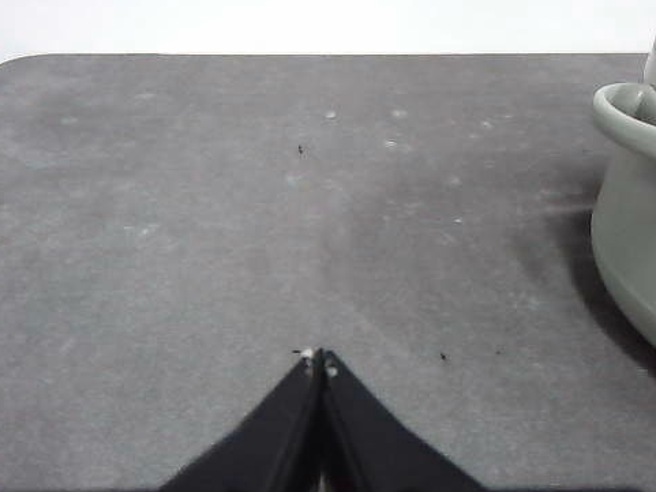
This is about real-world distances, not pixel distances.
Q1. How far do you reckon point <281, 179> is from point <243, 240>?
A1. 8.9 cm.

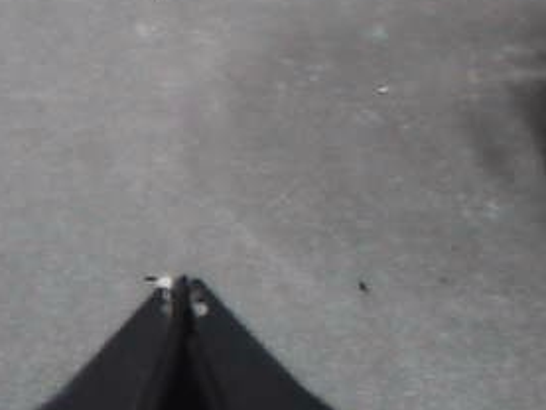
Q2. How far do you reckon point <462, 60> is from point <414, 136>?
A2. 7.9 cm.

